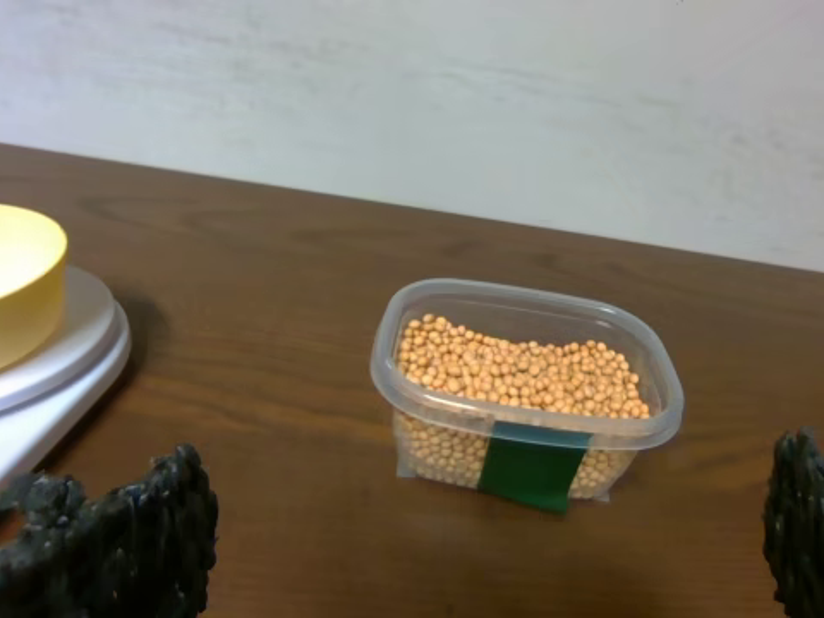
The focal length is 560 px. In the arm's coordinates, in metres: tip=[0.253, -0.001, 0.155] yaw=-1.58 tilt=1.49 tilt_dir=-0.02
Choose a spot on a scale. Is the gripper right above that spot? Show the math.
Scale: at (6, 414)
Spot straight below the gripper: below the picture
Offset right in the picture ≈ -0.212 m
Offset up in the picture ≈ 0.137 m
Picture right, in the arm's axes = (cos(yaw), sin(yaw)) = (cos(-1.58), sin(-1.58)) = (-0.009, -1.000)
Picture up, in the arm's axes = (-sin(yaw), cos(yaw)) = (1.000, -0.009)
Move = offset right × picture right + offset up × picture up = -0.212 × (-0.009, -1.000) + 0.137 × (1.000, -0.009) = (0.139, 0.211) m
Goal = tip + move = (0.253, -0.001) + (0.139, 0.211) = (0.392, 0.210) m
Length of the move = √(0.139² + 0.211²) = 0.253 m
Lined up (within 0.02 m)? 0.253 ≥ 0.02, so no
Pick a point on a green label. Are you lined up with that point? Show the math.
Green label: at (527, 472)
Spot straight below the gripper: below the picture
Offset right in the picture ≈ 0.042 m
Offset up in the picture ≈ 0.136 m
Picture right, in the arm's axes = (cos(yaw), sin(yaw)) = (cos(-1.58), sin(-1.58)) = (-0.009, -1.000)
Picture up, in the arm's axes = (-sin(yaw), cos(yaw)) = (1.000, -0.009)
Move = offset right × picture right + offset up × picture up = 0.042 × (-0.009, -1.000) + 0.136 × (1.000, -0.009) = (0.136, -0.043) m
Goal = tip + move = (0.253, -0.001) + (0.136, -0.043) = (0.389, -0.044) m
Length of the move = √(0.136² + (-0.043)²) = 0.143 m
Lined up (within 0.02 m)? 0.143 ≥ 0.02, so no
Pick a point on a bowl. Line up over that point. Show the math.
Bowl: at (0, 242)
Spot straight below the gripper: below the picture
Offset right in the picture ≈ -0.259 m
Offset up in the picture ≈ 0.216 m
Picture right, in the arm's axes = (cos(yaw), sin(yaw)) = (cos(-1.58), sin(-1.58)) = (-0.009, -1.000)
Picture up, in the arm's axes = (-sin(yaw), cos(yaw)) = (1.000, -0.009)
Move = offset right × picture right + offset up × picture up = -0.259 × (-0.009, -1.000) + 0.216 × (1.000, -0.009) = (0.218, 0.257) m
Goal = tip + move = (0.253, -0.001) + (0.218, 0.257) = (0.471, 0.256) m
Length of the move = √(0.218² + 0.257²) = 0.337 m
Lined up to begin with (within 0.02 m)? 0.337 ≥ 0.02, so no
